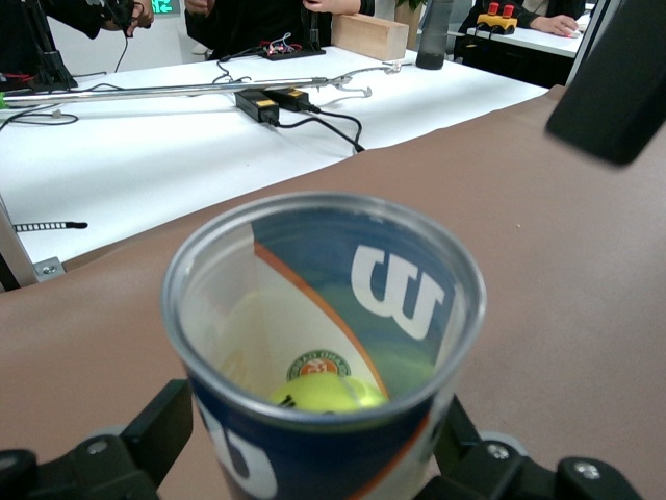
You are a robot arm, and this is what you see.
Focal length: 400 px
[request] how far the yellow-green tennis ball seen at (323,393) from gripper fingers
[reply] 0.7 cm
